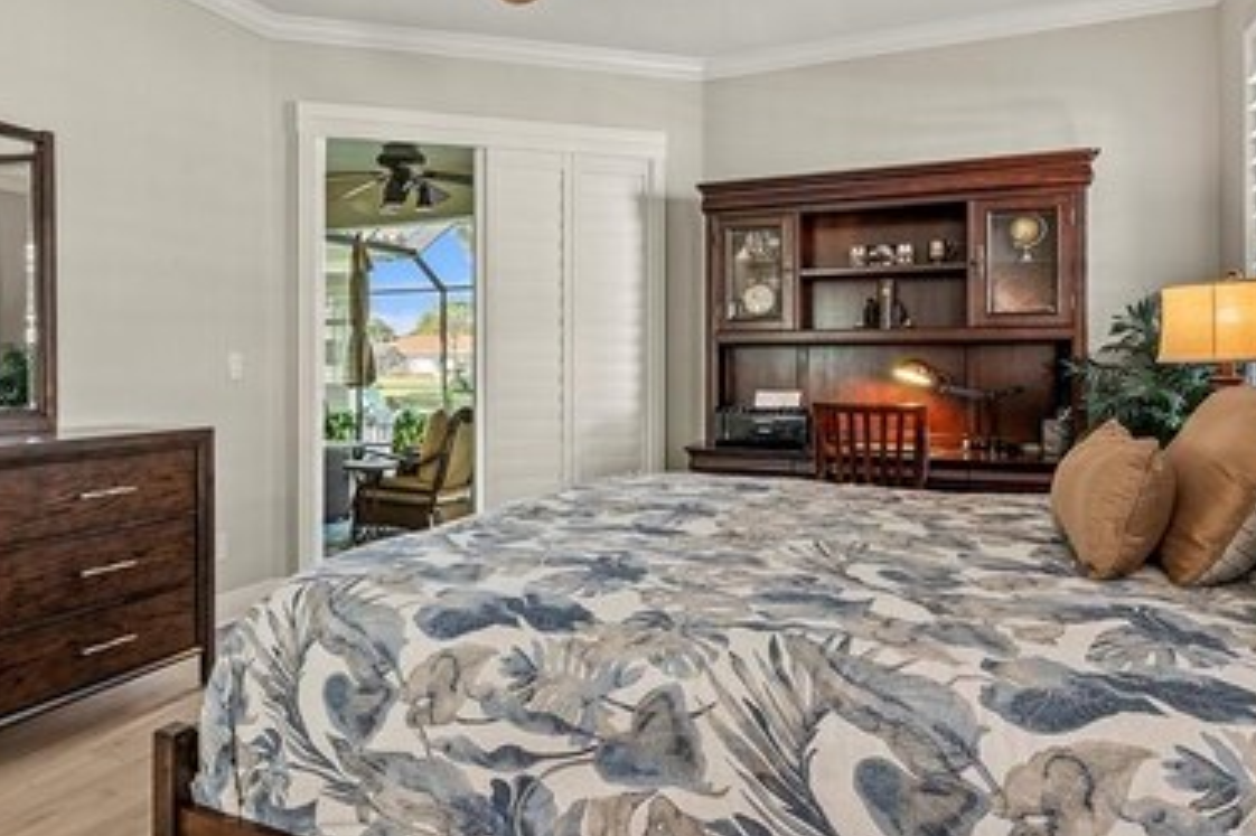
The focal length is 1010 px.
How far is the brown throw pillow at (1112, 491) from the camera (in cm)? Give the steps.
Endpoints: (1112, 421), (1112, 579)
True size ≈ 26.9 cm
Size in the image = 579 - 421 = 158 px
Distance from the camera = focal length × true size / size in the image = 1010 × 26.9 / 158 = 172.0 cm
